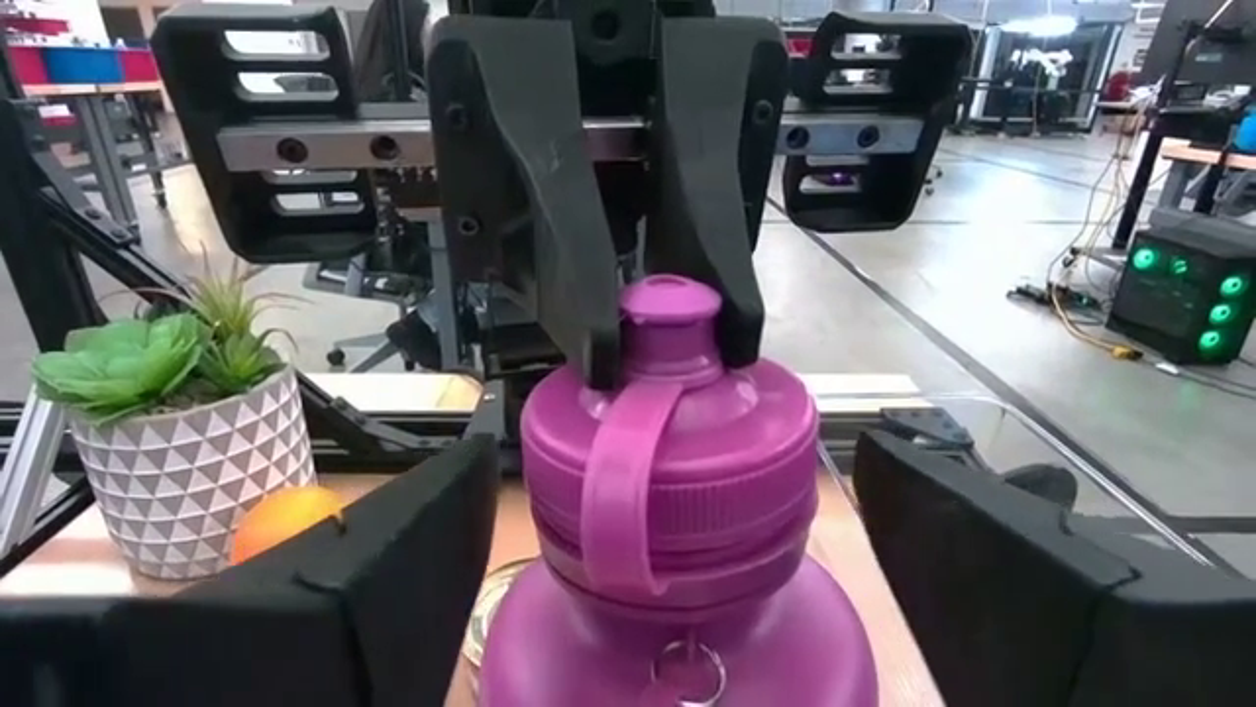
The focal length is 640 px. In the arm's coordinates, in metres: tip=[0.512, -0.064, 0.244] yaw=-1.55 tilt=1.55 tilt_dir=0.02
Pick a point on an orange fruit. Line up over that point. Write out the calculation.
Orange fruit: at (299, 507)
Spot straight below the gripper: (686, 456)
Error right in the image ≈ -0.214 m
Error up in the image ≈ 0.237 m (measured parallel to the ground, though from here the point appears below the landing spot)
Image right, in the arm's axes = (cos(yaw), sin(yaw)) = (cos(-1.55), sin(-1.55)) = (0.021, -1.000)
Image up, in the arm's axes = (-sin(yaw), cos(yaw)) = (1.000, 0.021)
Move = error right × image right + error up × image up = -0.214 × (0.021, -1.000) + 0.237 × (1.000, 0.021) = (0.233, 0.219) m
New position = tip + move = (0.512, -0.064) + (0.233, 0.219) = (0.745, 0.155) m
Distance to move = √(0.233² + 0.219²) = 0.320 m
Already lined up (within 0.02 m)? 0.320 ≥ 0.02, so no
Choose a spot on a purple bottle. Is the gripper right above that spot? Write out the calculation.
Purple bottle: at (678, 609)
Spot straight below the gripper: (686, 456)
Error right in the image ≈ -0.001 m
Error up in the image ≈ -0.017 m
Image right, in the arm's axes = (cos(yaw), sin(yaw)) = (cos(-1.55), sin(-1.55)) = (0.021, -1.000)
Image up, in the arm's axes = (-sin(yaw), cos(yaw)) = (1.000, 0.021)
Move = error right × image right + error up × image up = -0.001 × (0.021, -1.000) + (-0.017) × (1.000, 0.021) = (-0.017, 0.001) m
New position = tip + move = (0.512, -0.064) + (-0.017, 0.001) = (0.495, -0.063) m
Distance to move = √((-0.017)² + 0.001²) = 0.017 m
Lined up (within 0.02 m)? 0.017 < 0.02, so yes
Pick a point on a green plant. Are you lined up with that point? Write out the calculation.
Green plant: at (128, 360)
Spot straight below the gripper: (686, 456)
Error right in the image ≈ -0.319 m
Error up in the image ≈ 0.266 m
Image right, in the arm's axes = (cos(yaw), sin(yaw)) = (cos(-1.55), sin(-1.55)) = (0.021, -1.000)
Image up, in the arm's axes = (-sin(yaw), cos(yaw)) = (1.000, 0.021)
Move = error right × image right + error up × image up = -0.319 × (0.021, -1.000) + 0.266 × (1.000, 0.021) = (0.259, 0.325) m
New position = tip + move = (0.512, -0.064) + (0.259, 0.325) = (0.771, 0.261) m
Distance to move = √(0.259² + 0.325²) = 0.416 m
Lined up (within 0.02 m)? 0.416 ≥ 0.02, so no
